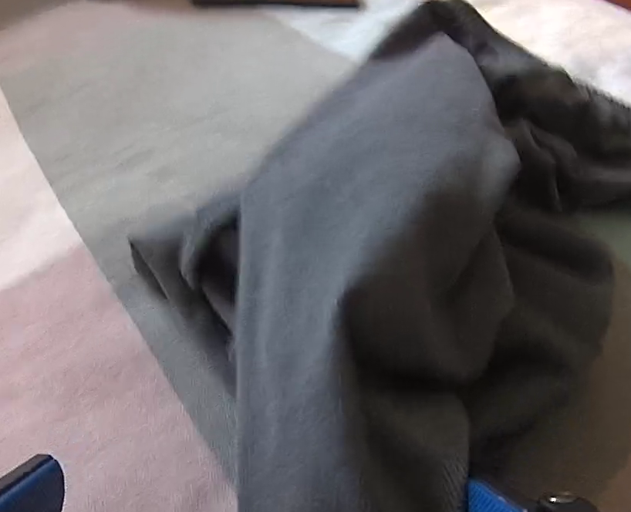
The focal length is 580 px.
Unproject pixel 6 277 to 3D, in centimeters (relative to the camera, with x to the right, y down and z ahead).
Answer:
(-15.2, 0.7, 25.5)

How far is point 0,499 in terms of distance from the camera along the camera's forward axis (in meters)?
0.095

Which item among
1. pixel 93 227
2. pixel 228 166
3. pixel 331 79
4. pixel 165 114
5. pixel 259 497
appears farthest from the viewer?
pixel 331 79

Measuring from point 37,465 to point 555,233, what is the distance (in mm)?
206

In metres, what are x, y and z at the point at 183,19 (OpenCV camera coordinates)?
(-0.114, -0.218, 0.482)

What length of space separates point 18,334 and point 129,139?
0.155 metres

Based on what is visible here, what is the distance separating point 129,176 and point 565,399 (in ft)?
0.831

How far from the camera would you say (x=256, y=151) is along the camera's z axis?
0.333m

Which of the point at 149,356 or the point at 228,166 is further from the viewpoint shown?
the point at 228,166

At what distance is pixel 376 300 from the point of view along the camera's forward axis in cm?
14.7

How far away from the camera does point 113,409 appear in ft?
0.679

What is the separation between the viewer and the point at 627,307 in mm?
269

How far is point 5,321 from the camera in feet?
0.771

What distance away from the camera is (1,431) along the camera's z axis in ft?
0.638

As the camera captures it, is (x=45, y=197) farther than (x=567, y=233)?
Yes

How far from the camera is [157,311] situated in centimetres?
24.3

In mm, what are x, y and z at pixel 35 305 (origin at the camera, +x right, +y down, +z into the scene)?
(-129, 21, 242)

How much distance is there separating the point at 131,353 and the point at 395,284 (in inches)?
5.07

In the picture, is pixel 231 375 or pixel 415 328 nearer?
pixel 415 328

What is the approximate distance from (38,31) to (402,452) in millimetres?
514

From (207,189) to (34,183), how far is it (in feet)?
0.347

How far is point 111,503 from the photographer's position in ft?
0.589

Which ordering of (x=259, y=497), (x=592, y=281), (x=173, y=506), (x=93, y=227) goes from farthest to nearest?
(x=93, y=227) > (x=592, y=281) > (x=173, y=506) > (x=259, y=497)
